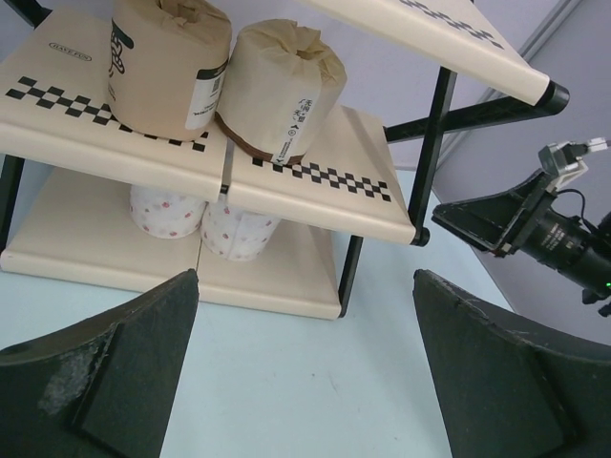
Q1. How far should the hand move laterally to line up with the tan paper towel roll @ (168, 43)?
(A) left by 5 inches
(B) right by 5 inches
A1. A

Q2. How far should the hand move laterally to line up with the labelled white roll @ (236, 234)?
(A) right by 4 inches
(B) left by 4 inches
A2. B

Q3. So how far away from us is the tan paper towel roll @ (168, 43) in this picture?
(A) 7 inches
(B) 13 inches
A3. B

Q4. how far forward must the claw go to be level with the labelled white roll @ (236, 234)
(A) 10 inches
(B) 15 inches
A4. A

